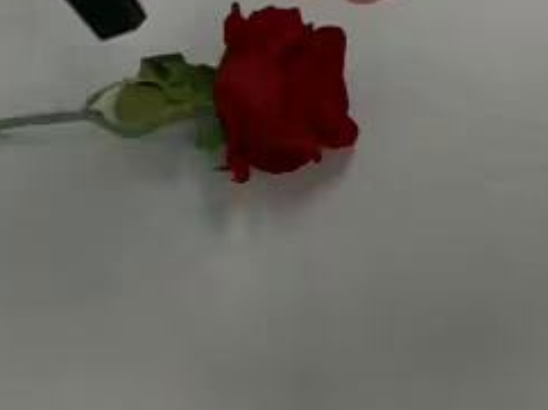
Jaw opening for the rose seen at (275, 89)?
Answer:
roughly 66 millimetres
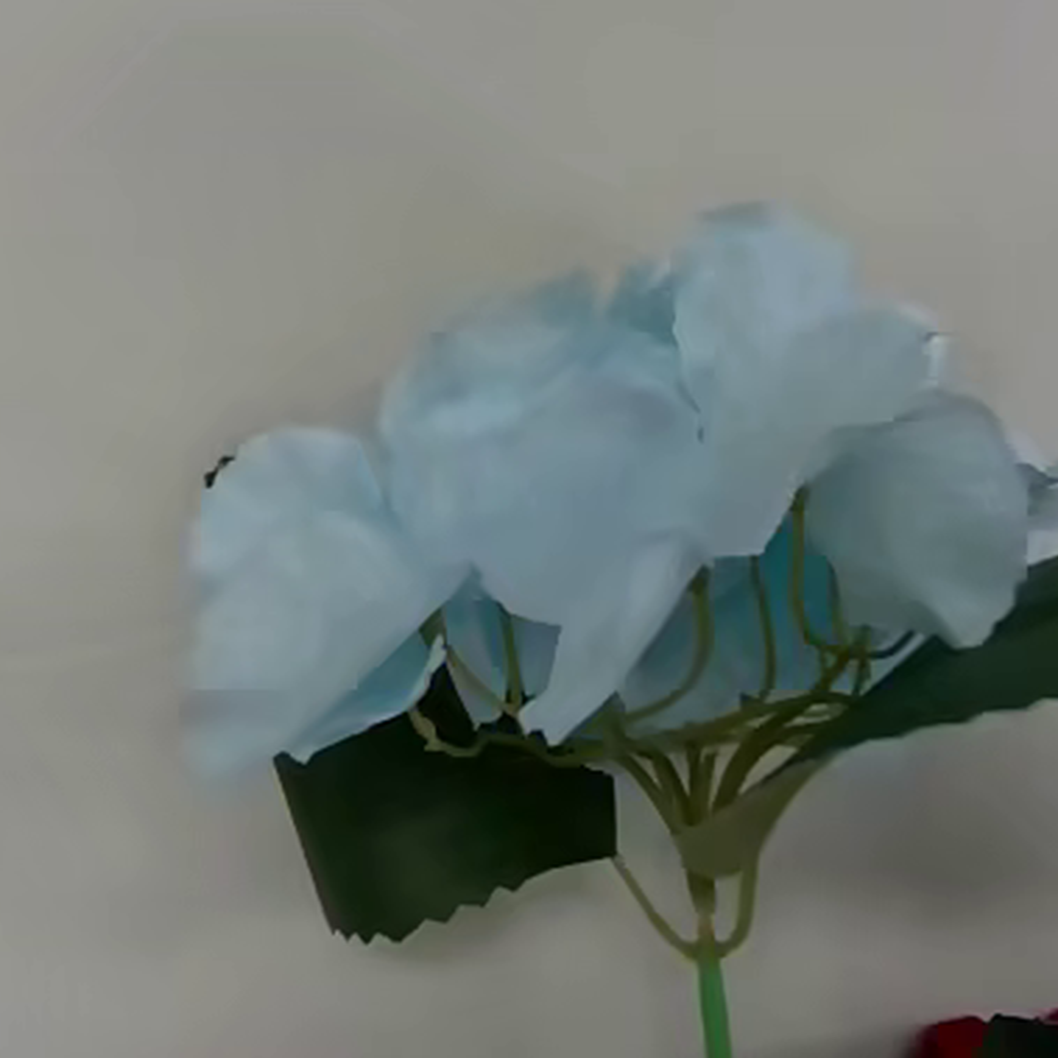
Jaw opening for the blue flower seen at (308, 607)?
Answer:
roughly 32 millimetres
